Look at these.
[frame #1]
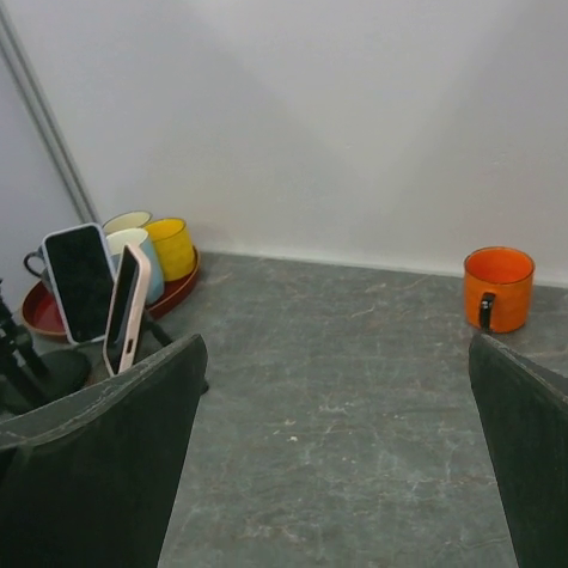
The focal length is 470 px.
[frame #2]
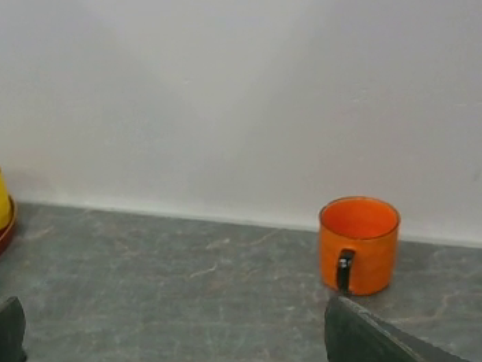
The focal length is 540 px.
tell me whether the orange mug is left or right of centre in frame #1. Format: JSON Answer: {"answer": "right"}
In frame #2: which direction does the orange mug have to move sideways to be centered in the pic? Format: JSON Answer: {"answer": "left"}
